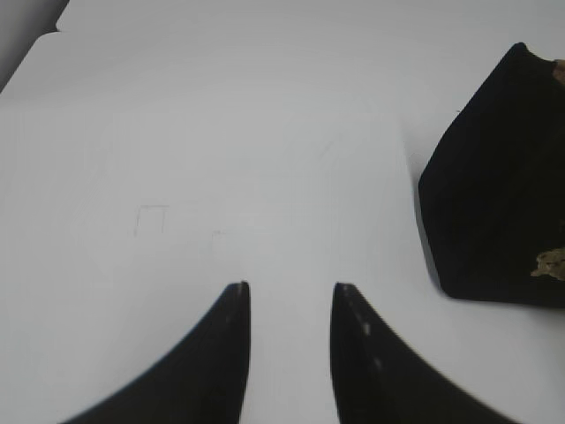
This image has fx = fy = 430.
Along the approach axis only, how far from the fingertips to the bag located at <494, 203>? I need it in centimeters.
19.4cm forward.
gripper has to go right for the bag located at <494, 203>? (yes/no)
yes
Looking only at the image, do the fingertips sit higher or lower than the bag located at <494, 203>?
Lower.
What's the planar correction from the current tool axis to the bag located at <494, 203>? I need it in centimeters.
14.8cm right; 4.0cm down.
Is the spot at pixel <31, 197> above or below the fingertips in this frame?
Above.
